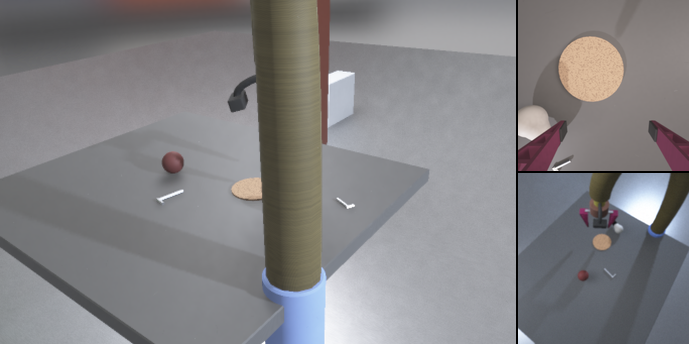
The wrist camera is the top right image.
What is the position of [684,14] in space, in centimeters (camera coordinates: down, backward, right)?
(-9.4, -14.9, 10.8)

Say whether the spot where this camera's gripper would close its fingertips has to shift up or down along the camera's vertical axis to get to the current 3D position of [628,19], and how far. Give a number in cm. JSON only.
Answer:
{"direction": "up", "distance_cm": 13.3}

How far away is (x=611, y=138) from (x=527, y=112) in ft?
0.44

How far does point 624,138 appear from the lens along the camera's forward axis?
0.20 m

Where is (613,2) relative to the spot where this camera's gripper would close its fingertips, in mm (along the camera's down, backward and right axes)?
(-152, -18, 8)

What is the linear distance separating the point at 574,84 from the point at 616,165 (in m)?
0.17

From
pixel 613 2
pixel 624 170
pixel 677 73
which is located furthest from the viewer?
pixel 624 170

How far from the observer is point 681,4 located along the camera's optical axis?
14.6cm

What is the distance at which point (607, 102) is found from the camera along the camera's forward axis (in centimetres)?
17.8

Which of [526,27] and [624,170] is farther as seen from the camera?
[624,170]

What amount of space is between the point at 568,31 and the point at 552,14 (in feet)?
0.09

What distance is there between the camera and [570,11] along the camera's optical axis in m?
0.15

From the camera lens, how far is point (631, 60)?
16.3 centimetres

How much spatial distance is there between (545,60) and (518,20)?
0.06 metres

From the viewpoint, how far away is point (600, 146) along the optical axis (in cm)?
19.9

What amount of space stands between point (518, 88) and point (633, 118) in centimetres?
18.6

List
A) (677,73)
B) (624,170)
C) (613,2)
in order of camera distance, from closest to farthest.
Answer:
1. (613,2)
2. (677,73)
3. (624,170)

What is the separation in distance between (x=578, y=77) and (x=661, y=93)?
129 millimetres

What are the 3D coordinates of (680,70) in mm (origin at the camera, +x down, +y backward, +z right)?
(-23, -167, 115)

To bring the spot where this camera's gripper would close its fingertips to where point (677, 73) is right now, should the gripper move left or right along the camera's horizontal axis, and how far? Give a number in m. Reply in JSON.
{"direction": "right", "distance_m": 0.107}

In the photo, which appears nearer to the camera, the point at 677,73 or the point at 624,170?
the point at 677,73

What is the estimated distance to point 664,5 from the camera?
14.6 centimetres

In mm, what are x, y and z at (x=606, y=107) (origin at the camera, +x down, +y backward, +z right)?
(35, -180, 4)

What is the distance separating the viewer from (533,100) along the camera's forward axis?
17.6 cm

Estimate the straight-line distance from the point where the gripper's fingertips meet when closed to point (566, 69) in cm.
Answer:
9.6

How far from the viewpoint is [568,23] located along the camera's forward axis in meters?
0.15

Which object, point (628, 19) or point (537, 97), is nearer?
point (628, 19)
